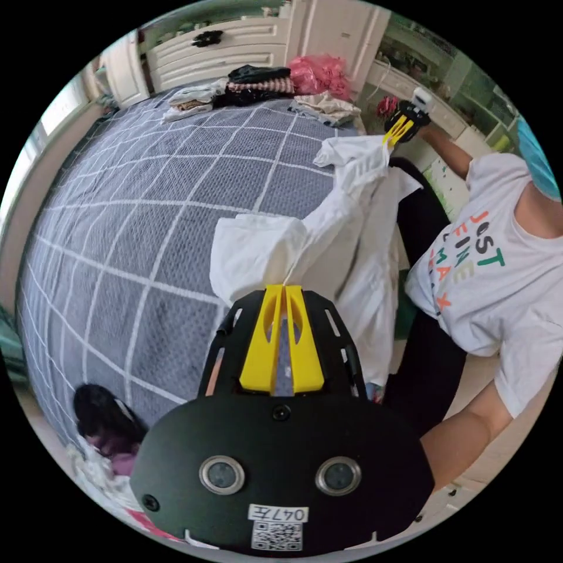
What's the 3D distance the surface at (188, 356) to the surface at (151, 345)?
~8.3cm
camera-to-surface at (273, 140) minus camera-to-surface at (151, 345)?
~16.8cm
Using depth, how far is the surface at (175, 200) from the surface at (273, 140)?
~36.0cm
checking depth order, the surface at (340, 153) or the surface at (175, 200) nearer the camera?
The surface at (175, 200)
